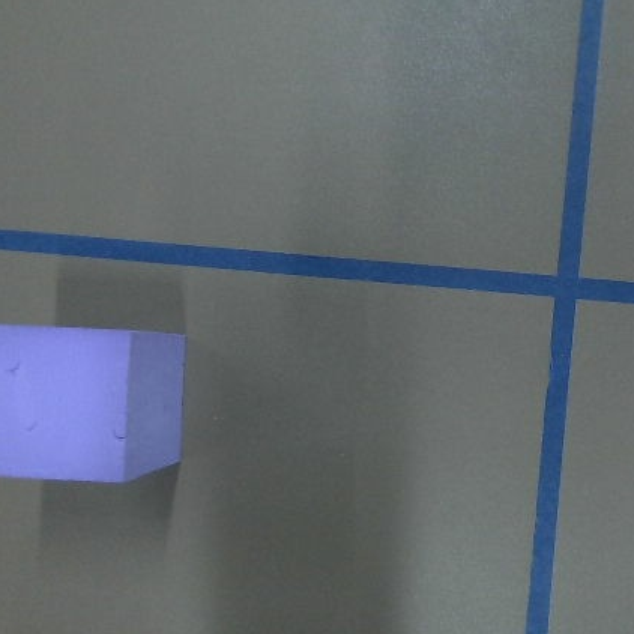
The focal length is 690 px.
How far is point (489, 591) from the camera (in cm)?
33.2
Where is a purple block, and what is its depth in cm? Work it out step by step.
Position in the image: (78, 401)
Edge pixels: (76, 480), (83, 330)
Size in pixels = √((83 − 76)² + (480 − 330)²) = 150 px
Physical size ≈ 6.0 cm
Distance = focal length × physical size ÷ size in pixels = 690 × 6.0 ÷ 150 = 27.6 cm
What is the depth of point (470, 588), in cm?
33.3
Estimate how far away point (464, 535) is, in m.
0.333
